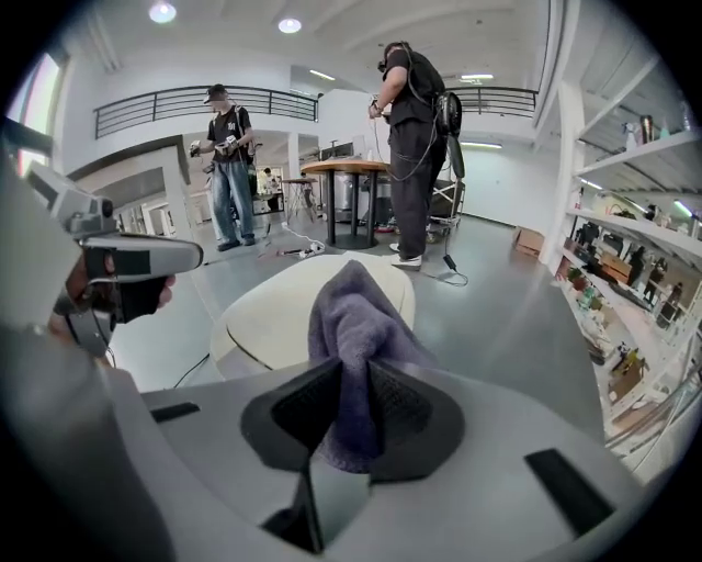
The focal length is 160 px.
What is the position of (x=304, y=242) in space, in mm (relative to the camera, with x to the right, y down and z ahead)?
(-520, -363, 1749)

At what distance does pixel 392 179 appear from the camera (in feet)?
3.114

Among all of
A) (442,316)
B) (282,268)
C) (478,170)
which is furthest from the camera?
(478,170)

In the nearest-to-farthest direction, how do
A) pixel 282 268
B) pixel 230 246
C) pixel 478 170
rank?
1. pixel 282 268
2. pixel 230 246
3. pixel 478 170

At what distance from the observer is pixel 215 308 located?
2.446 ft

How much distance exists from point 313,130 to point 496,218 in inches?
238.05

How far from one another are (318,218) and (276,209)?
2.521m

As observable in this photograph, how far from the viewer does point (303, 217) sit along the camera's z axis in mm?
3178

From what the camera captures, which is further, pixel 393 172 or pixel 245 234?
pixel 245 234

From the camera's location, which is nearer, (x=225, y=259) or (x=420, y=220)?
(x=420, y=220)

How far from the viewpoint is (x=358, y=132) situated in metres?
3.224

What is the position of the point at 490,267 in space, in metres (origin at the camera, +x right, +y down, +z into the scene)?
(1.263, -0.072, 1.241)

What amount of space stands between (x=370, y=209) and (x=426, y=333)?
1213 millimetres

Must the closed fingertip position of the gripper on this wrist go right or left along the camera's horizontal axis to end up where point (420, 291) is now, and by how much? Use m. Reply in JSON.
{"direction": "right", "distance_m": 0.415}

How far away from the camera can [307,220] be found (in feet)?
9.794

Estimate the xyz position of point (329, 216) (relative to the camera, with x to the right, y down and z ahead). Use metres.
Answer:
(-0.219, -0.576, 1.567)

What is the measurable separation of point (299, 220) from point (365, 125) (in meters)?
2.745

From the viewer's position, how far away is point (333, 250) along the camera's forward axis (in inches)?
59.68

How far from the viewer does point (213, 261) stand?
4.318 feet

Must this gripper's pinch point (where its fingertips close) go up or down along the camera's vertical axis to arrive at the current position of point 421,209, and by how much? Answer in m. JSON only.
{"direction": "up", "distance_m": 0.461}

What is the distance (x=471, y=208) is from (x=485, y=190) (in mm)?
671

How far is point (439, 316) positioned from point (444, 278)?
44.3cm

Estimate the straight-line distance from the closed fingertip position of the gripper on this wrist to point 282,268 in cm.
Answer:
119.4

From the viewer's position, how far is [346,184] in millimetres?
2326

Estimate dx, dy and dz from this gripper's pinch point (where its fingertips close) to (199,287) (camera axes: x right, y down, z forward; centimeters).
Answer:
(-108.6, 3.2, 82.5)

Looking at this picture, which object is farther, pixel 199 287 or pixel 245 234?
pixel 245 234

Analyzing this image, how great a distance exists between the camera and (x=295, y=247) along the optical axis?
62.64 inches
